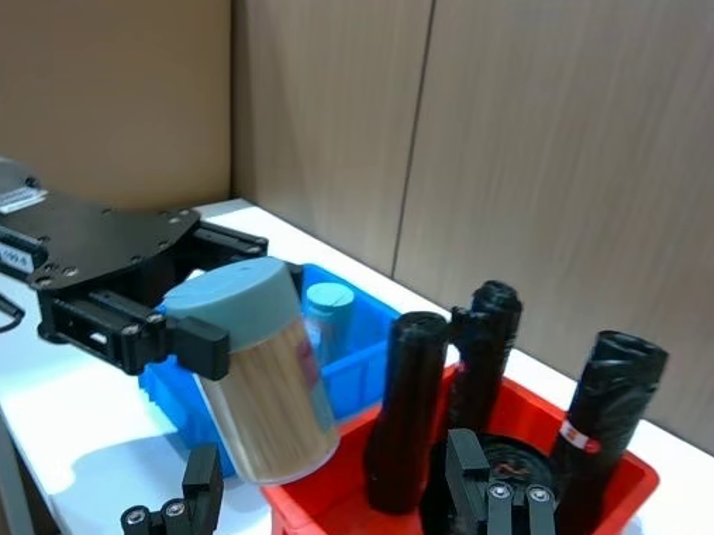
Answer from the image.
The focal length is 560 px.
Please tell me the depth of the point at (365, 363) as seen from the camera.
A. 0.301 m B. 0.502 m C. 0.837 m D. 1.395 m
B
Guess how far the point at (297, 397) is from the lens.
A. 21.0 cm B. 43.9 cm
A
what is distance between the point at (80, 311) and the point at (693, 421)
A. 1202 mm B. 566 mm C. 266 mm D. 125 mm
B
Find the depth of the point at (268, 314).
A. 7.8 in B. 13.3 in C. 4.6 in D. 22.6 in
A
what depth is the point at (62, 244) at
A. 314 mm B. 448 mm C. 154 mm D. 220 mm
D
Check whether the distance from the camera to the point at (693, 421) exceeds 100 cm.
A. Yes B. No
B
